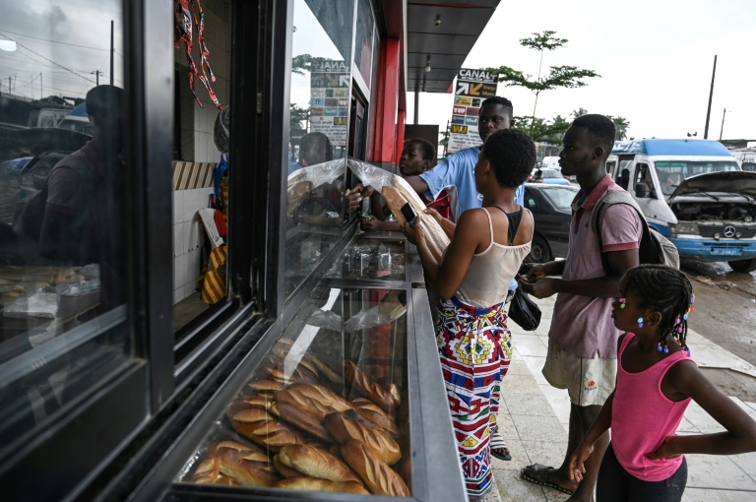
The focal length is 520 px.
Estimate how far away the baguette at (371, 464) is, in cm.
110.4
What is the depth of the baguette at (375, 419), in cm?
137.0
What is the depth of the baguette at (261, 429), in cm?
121.5
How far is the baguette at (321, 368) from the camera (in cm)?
164.5
